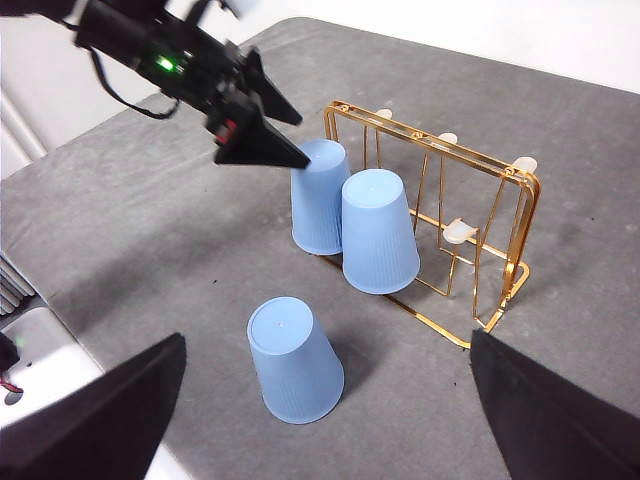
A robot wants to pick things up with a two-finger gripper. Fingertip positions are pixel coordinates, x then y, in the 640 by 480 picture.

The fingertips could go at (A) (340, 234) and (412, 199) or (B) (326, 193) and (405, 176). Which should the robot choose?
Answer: A

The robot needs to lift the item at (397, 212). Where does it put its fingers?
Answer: [[332, 224], [420, 216]]

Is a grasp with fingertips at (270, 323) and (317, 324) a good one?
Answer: No

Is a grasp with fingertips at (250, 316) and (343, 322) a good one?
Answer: Yes

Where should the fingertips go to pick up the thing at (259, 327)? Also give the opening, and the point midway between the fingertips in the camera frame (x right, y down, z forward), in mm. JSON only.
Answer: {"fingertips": [[244, 372], [334, 331]], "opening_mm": 82, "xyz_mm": [-32, 96, 384]}

